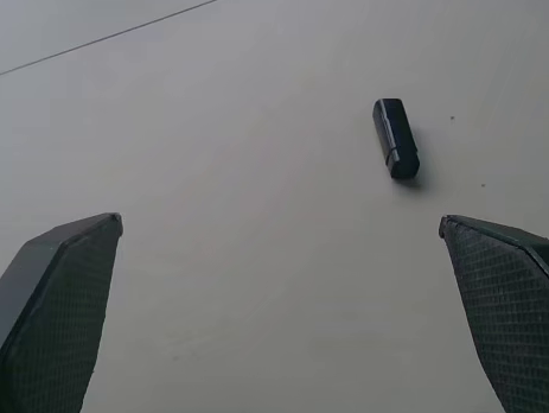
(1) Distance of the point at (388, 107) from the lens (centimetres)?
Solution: 17.0
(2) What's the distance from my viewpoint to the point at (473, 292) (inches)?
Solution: 3.6
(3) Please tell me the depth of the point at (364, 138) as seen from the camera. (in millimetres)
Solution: 169
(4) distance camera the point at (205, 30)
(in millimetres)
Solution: 216
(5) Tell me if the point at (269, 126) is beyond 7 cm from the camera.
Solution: yes
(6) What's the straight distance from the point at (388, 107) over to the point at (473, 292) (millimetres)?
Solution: 93
